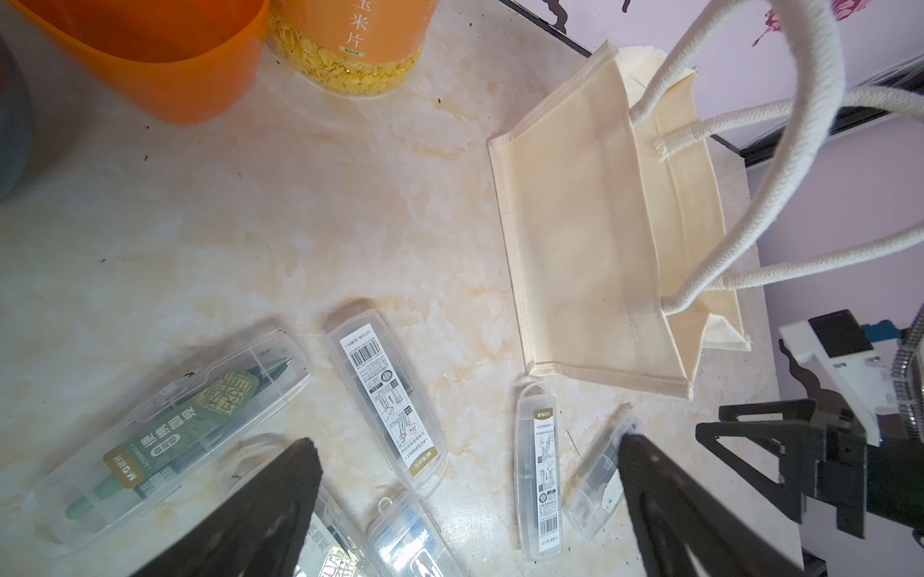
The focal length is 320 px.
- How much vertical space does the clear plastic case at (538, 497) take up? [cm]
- Approximately 2 centimeters.
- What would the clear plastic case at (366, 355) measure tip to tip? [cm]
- Approximately 14 centimeters.
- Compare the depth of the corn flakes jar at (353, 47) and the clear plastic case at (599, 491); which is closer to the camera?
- The corn flakes jar.
